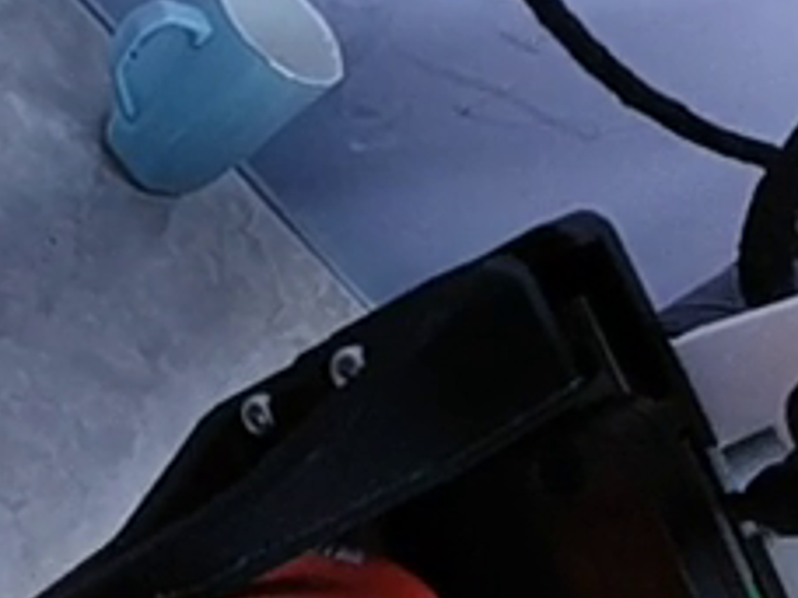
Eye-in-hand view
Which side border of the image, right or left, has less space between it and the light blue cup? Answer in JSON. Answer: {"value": "left"}
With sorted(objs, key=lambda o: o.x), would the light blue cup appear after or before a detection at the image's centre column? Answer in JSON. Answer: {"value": "before"}
